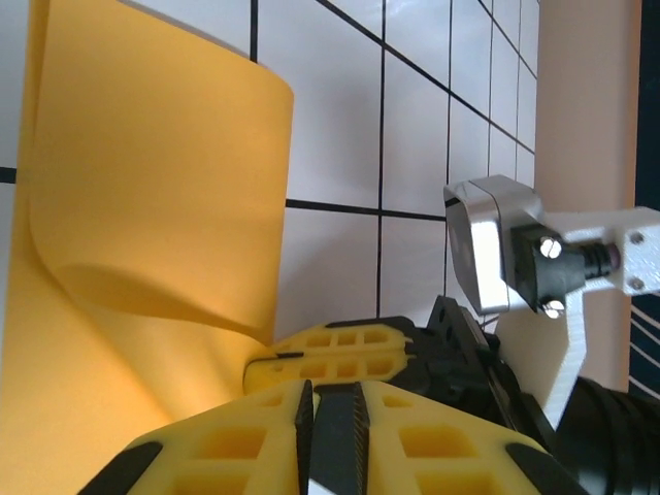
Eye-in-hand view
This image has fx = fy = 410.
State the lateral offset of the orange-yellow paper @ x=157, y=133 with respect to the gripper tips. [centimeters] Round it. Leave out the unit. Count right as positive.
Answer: -6
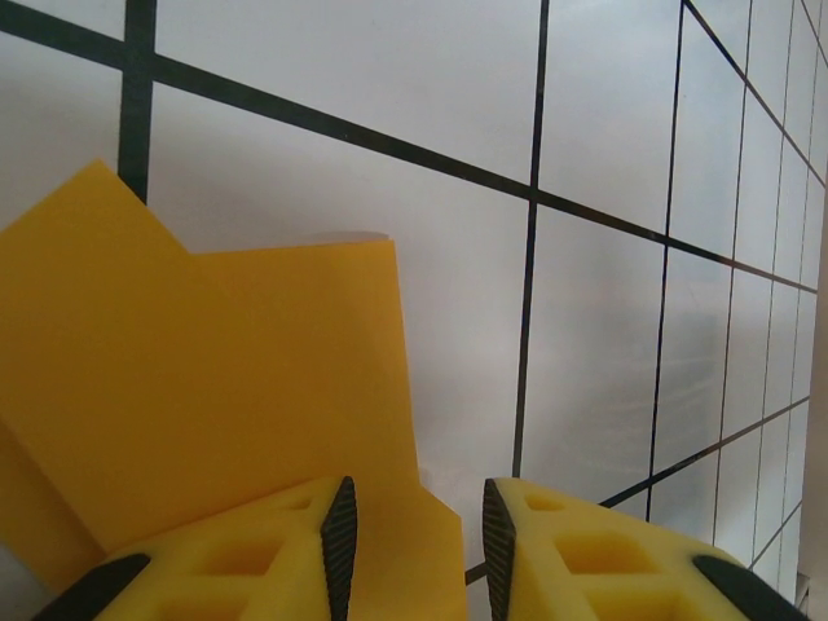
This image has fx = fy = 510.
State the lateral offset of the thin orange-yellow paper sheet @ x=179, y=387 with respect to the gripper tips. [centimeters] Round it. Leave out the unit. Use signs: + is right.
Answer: -3
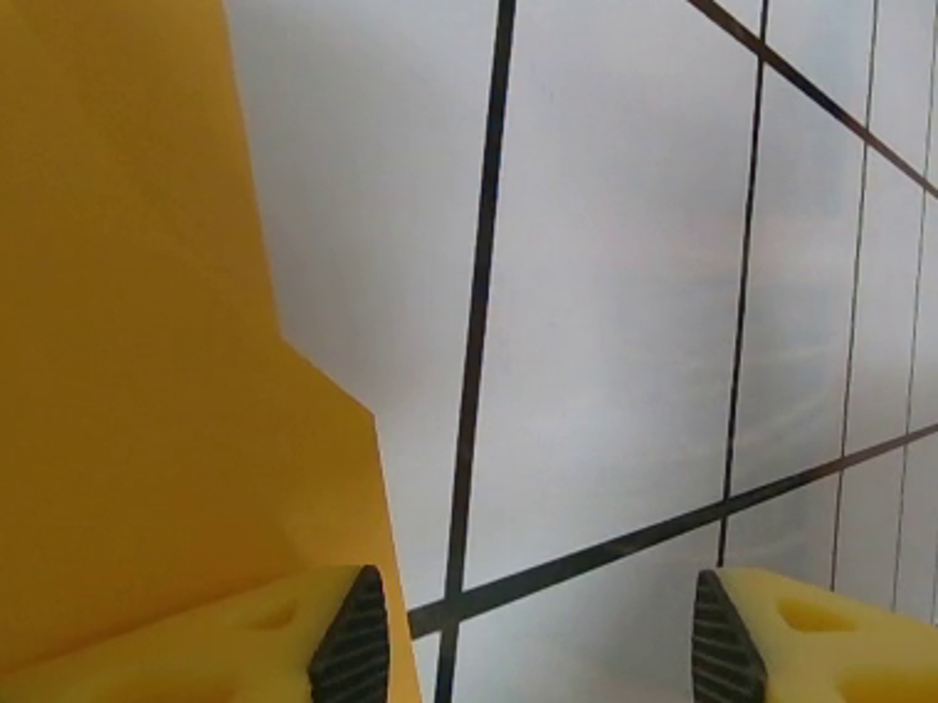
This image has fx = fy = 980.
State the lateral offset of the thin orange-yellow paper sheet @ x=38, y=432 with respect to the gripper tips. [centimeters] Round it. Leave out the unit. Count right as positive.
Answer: -4
